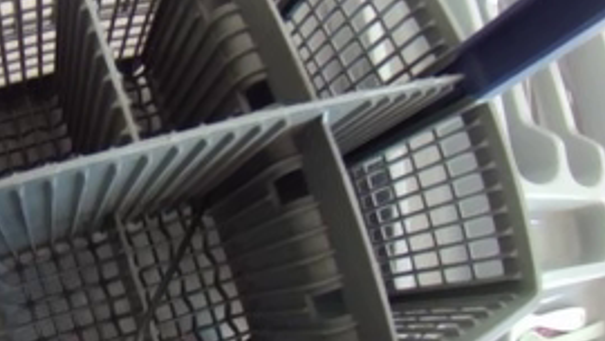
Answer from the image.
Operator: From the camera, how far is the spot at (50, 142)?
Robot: That's 20.4 centimetres.
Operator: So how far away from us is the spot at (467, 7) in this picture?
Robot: 27.7 centimetres, roughly.
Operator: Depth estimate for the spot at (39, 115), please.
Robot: That's 20.4 centimetres.
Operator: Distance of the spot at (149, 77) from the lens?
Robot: 22.0 centimetres.
